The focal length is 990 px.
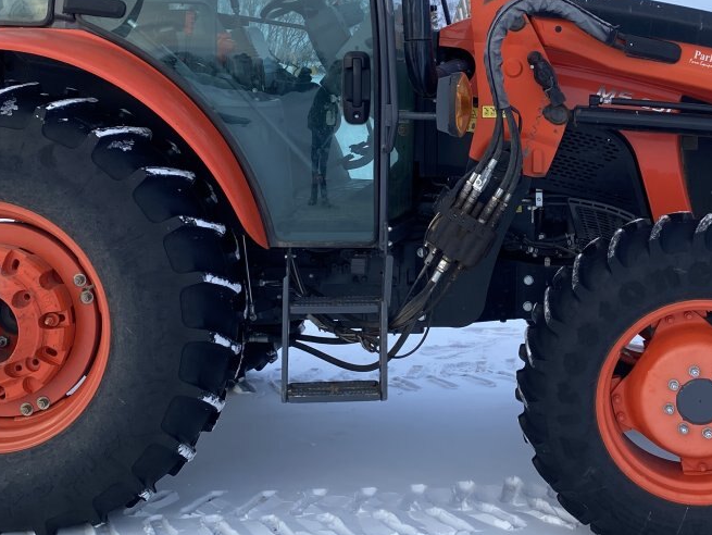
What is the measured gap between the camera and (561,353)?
268cm

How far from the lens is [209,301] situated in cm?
277

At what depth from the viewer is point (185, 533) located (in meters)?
2.93

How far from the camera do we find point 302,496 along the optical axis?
3153mm

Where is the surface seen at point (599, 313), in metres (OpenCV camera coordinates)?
(0.65, 0.13, 2.65)

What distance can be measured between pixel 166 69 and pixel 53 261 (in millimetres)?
628

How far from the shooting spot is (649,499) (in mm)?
2696

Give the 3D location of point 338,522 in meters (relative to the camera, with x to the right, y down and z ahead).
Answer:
(-0.04, 0.73, 2.97)

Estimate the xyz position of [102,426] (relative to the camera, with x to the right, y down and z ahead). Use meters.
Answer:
(-0.68, 0.42, 2.83)

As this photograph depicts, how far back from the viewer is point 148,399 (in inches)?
110

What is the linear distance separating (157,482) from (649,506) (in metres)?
1.44

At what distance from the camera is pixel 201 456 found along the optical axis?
3.51 metres

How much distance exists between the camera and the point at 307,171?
297 cm

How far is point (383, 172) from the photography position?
294 cm

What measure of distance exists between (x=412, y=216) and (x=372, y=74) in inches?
22.3

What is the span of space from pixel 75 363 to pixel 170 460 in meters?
0.40

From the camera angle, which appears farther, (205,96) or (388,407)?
(388,407)

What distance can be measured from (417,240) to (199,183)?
2.34ft

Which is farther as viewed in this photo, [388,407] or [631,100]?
[388,407]

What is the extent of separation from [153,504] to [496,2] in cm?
179
